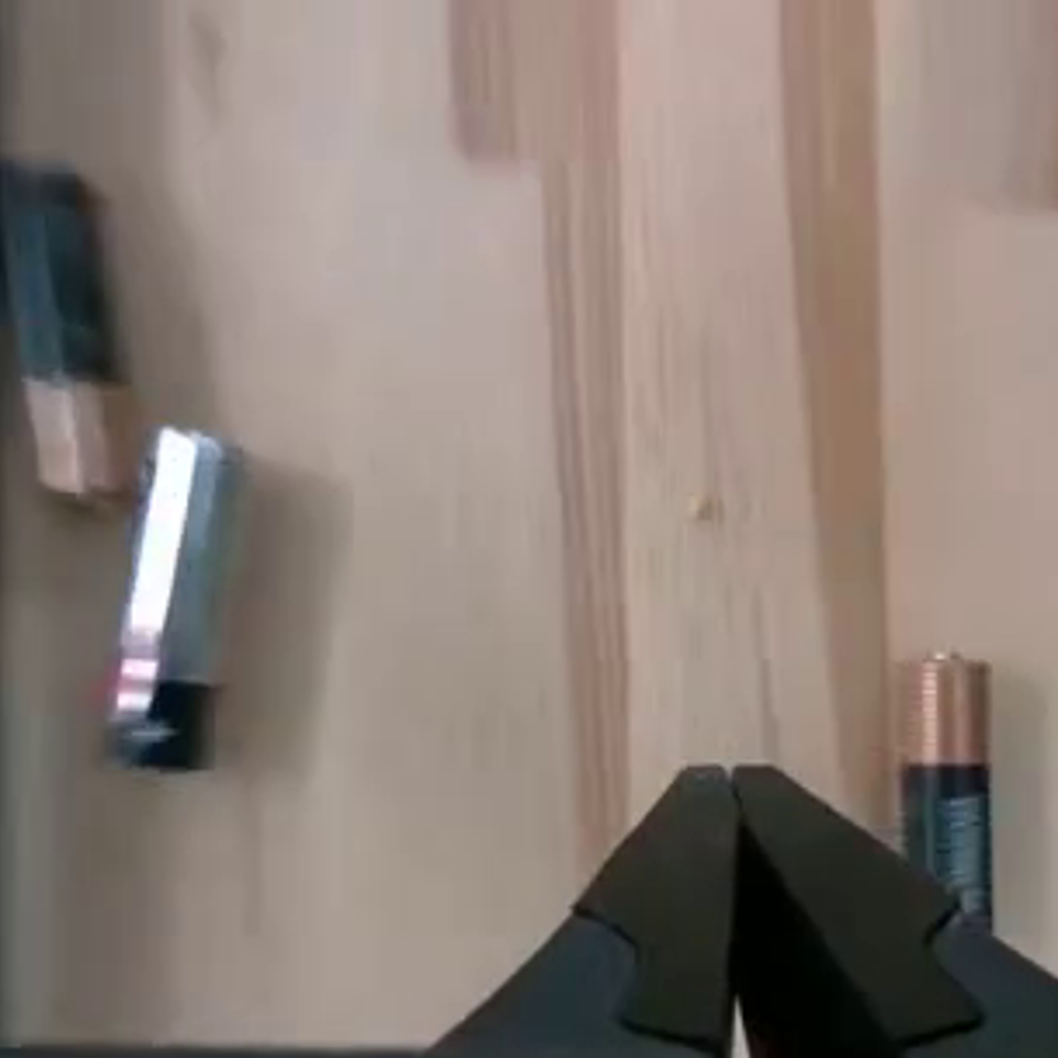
Which of the copper-topped battery at (945, 681) or the silvery battery at (189, 511) has the larger y coordinate if y increases upward in the image? the silvery battery
Would shifting the silvery battery at (189, 511) to the right, in the camera's view, reduce its clearance from the copper-topped battery at (945, 681)? yes
Project the centers of the copper-topped battery at (945, 681) and the silvery battery at (189, 511) onto the image's horizontal axis. Which end of the resulting interval, left or right, comes from the copper-topped battery at (945, 681)? right
